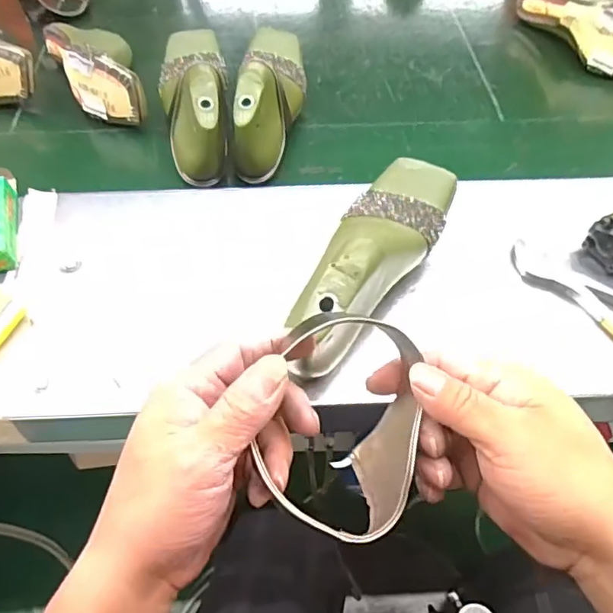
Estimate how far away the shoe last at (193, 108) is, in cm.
62.5
